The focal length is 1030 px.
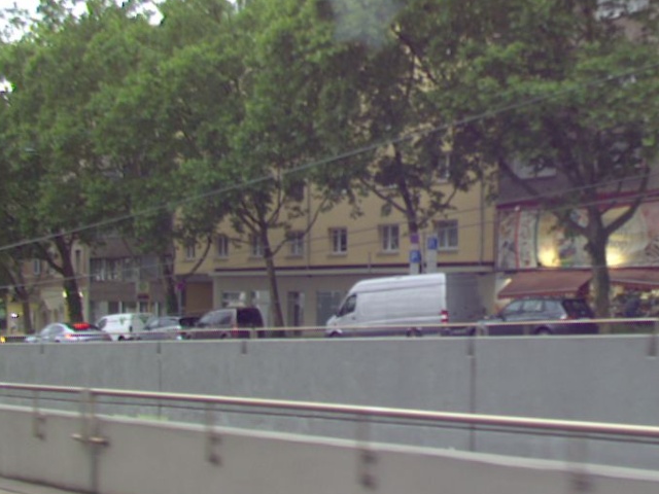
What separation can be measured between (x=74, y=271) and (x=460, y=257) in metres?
40.9

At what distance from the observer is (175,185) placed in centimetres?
4497

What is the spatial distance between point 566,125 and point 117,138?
23.4 m

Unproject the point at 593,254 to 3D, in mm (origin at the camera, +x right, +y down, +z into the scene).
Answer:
(8707, 245, 33148)

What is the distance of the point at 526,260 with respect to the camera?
138 ft

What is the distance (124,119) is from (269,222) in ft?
25.3

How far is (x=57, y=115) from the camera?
50.8 meters

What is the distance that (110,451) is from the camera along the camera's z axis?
8227mm

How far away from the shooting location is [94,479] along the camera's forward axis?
28.1ft

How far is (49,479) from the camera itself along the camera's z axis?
9.14 m

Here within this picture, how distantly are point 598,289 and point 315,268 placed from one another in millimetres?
22900

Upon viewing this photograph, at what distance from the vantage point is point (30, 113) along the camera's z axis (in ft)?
175

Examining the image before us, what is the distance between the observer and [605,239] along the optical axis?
109 feet

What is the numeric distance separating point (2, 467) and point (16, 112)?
48057mm

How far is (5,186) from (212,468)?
53619 mm

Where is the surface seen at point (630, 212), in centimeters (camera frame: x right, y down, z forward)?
(990, -111, 3298)

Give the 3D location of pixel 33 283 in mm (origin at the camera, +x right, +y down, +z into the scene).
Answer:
(-22652, 2942, 82696)

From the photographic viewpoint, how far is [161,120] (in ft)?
143
